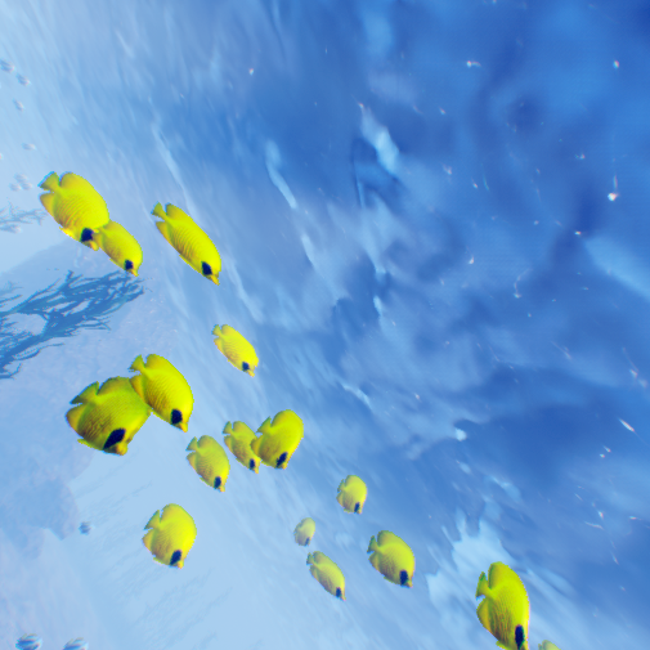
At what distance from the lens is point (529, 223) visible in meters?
7.76

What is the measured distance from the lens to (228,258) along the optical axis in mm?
18049

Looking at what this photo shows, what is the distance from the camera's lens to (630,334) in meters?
7.25

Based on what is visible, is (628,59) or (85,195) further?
(628,59)

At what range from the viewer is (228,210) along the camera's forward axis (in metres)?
16.2

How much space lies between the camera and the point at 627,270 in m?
6.87

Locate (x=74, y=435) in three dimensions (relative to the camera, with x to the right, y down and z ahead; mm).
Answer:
(-15003, 6639, 24834)

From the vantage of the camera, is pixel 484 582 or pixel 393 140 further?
pixel 393 140

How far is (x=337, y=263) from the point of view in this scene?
12.6 m

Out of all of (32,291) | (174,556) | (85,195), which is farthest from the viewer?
(32,291)

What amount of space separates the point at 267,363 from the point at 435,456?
958cm

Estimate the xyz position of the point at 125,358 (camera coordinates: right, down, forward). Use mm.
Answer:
(-12459, 2110, 25951)

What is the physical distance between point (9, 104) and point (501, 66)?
4677cm

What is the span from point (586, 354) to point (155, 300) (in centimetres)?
2508

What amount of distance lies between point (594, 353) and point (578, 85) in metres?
4.70

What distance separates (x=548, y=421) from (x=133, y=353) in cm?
2421

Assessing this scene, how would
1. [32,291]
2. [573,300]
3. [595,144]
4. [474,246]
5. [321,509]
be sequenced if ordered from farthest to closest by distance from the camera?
[32,291] → [321,509] → [474,246] → [573,300] → [595,144]

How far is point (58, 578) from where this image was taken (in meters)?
25.2

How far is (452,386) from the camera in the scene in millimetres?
11148

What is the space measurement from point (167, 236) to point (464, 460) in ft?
36.9

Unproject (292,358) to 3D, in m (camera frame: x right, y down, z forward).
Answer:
(-1.37, 1.44, 17.59)

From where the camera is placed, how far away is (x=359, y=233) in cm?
1130

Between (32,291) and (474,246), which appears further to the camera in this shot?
(32,291)
